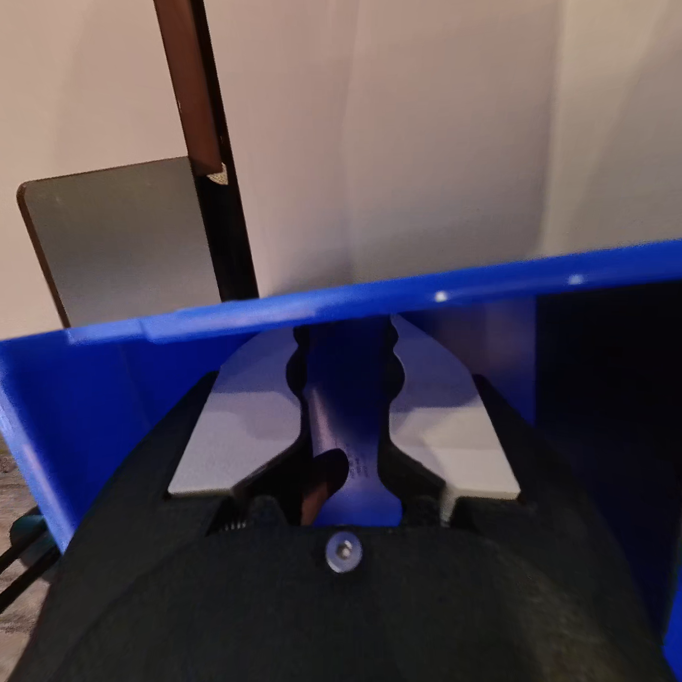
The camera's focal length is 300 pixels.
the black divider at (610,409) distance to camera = 9.6 cm
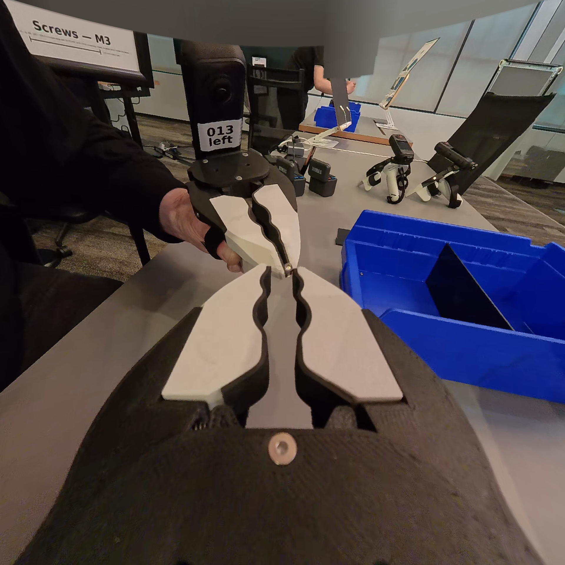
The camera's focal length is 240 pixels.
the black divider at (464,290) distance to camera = 30.4 cm
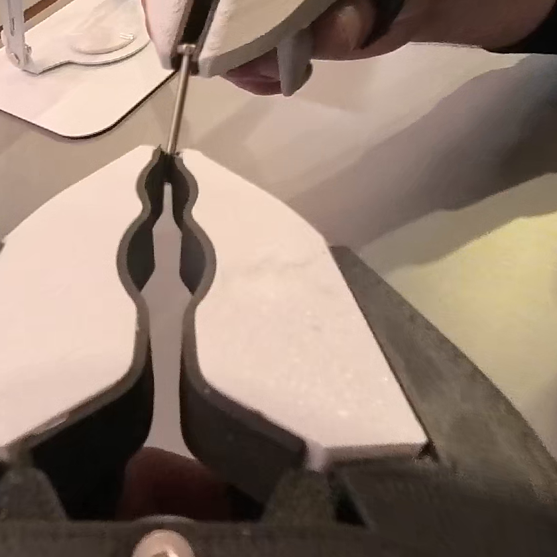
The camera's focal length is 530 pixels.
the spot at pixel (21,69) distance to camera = 39.1 cm
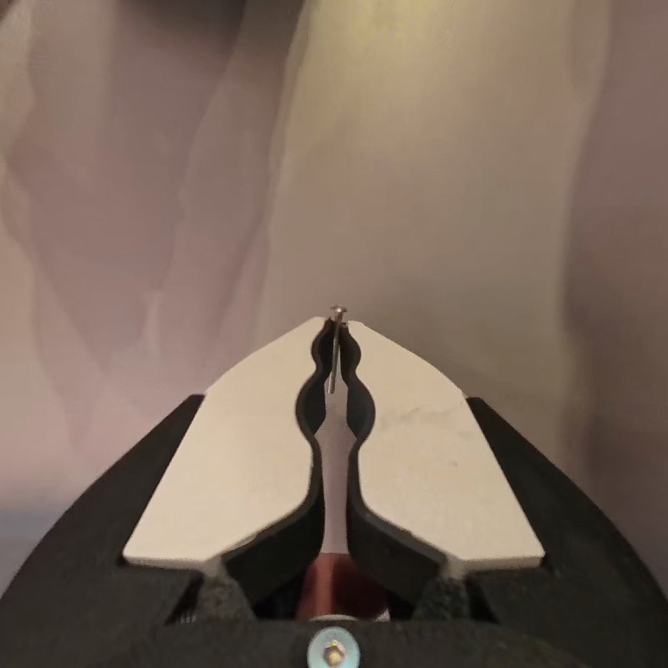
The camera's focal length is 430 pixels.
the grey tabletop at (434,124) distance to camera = 17.7 cm
